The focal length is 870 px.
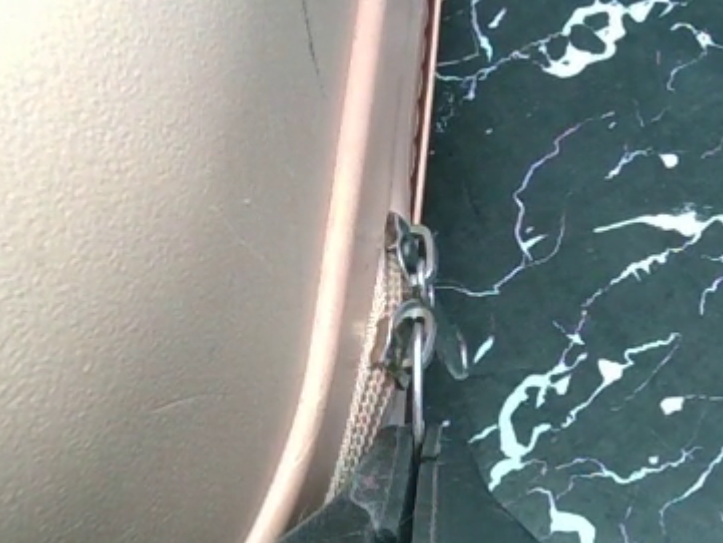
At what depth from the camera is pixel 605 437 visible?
9.69 inches

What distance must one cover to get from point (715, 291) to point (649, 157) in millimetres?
56

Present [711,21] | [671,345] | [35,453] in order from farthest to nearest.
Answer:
[711,21] > [671,345] > [35,453]

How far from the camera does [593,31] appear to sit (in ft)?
1.072

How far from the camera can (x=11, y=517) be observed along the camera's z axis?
4.00 inches

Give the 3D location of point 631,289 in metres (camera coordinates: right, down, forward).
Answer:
(0.086, 0.006, 0.269)

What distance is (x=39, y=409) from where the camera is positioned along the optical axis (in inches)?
3.97

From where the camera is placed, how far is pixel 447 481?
11.0cm

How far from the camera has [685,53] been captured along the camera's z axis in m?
0.315

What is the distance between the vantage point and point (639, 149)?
0.296m

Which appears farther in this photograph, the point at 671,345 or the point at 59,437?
the point at 671,345

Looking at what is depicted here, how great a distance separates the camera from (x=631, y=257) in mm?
275

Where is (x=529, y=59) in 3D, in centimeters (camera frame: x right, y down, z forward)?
(6.3, -7.9, 32.5)

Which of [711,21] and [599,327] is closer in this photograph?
[599,327]

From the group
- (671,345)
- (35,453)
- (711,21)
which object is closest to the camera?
(35,453)

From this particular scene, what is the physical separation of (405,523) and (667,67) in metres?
0.263

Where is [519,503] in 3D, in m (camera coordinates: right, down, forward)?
(0.045, 0.067, 0.241)

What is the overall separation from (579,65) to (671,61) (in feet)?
0.110

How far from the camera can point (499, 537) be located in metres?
0.090

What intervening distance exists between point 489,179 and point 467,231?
0.073 feet

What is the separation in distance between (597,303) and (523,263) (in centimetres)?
2.8
